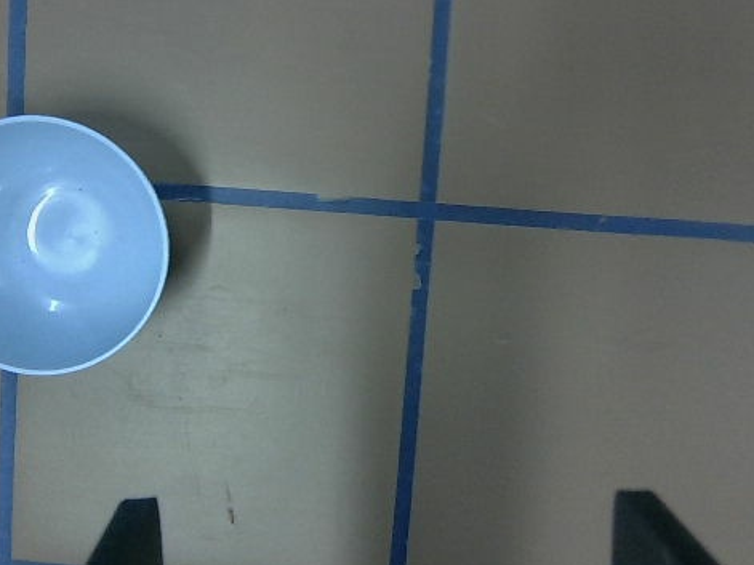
- Estimate how far from the lens the bowl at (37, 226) is. (Unit: centimetres) Digits only.
= 43.7
- I'm aiming for the bowl: left or right from here?
= left
- For the gripper to line up with the bowl, what vertical move in the gripper's frame is needed, in centimetres? Digits only. Count up as positive.
= 3.7
